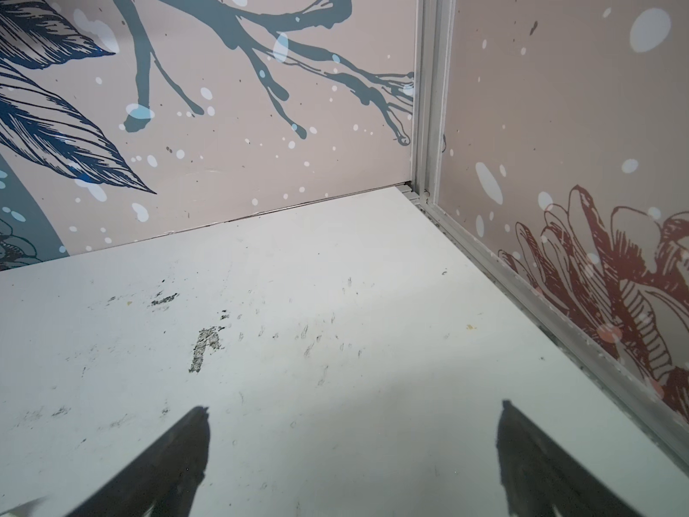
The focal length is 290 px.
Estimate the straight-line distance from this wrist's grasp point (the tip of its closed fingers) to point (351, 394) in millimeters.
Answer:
133

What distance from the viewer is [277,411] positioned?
21.6cm

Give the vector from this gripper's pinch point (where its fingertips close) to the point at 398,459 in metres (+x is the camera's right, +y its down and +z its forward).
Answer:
(0.032, 0.070, 0.090)

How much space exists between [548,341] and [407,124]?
371mm

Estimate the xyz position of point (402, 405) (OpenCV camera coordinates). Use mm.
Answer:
(43, 100, 210)

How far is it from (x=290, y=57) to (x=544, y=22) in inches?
11.67

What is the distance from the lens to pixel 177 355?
10.41 inches

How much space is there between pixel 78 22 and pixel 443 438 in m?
0.531

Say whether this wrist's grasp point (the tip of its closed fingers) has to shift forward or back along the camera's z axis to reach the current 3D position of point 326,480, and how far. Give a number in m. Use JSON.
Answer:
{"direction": "forward", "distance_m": 0.085}

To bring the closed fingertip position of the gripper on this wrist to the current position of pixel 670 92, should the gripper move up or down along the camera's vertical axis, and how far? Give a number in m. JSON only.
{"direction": "up", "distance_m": 0.152}

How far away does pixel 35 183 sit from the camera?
15.69 inches

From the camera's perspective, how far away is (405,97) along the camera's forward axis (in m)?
0.453

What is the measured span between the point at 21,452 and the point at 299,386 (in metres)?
0.195

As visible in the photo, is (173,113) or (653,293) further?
(173,113)

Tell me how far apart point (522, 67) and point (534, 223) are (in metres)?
0.152

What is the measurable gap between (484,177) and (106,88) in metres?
0.495

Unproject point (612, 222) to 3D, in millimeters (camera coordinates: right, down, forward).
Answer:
(229, -29, 237)

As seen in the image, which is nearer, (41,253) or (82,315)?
(82,315)

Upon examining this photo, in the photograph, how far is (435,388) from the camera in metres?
0.216

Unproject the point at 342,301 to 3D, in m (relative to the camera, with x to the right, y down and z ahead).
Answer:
(-0.001, 0.041, 0.295)

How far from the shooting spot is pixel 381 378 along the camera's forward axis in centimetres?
22.7

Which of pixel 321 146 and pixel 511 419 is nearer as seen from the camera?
pixel 511 419

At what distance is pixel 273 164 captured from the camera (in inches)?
18.16

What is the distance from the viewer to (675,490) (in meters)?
0.157

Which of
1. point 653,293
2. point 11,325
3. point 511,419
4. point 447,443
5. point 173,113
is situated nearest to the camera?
point 511,419

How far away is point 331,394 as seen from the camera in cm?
22.2

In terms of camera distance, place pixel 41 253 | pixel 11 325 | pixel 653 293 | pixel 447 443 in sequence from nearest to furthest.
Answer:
pixel 447 443 → pixel 653 293 → pixel 11 325 → pixel 41 253
